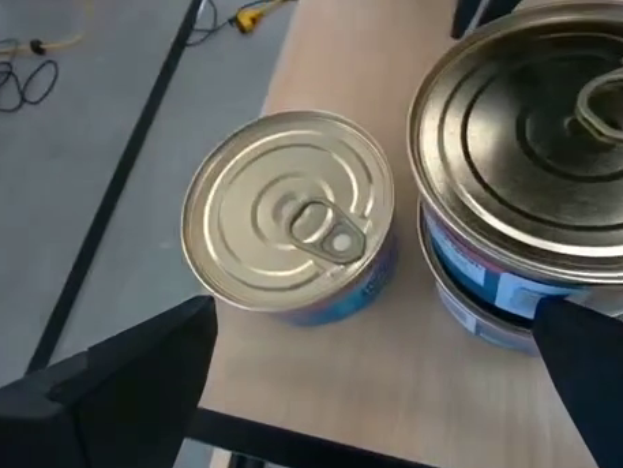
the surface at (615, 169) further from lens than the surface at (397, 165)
No.

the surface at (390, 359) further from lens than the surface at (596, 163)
Yes.

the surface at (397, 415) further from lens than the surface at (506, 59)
Yes.

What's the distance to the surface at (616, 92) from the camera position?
10.4cm.

